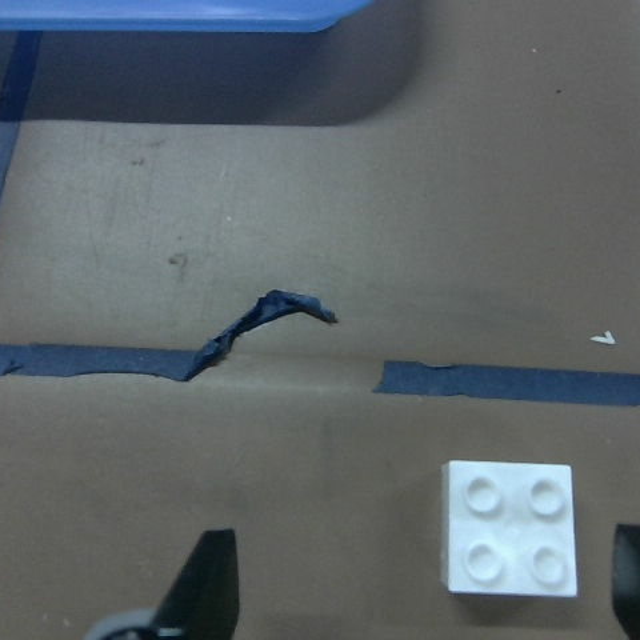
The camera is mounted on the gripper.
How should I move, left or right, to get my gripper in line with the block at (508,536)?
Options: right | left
right
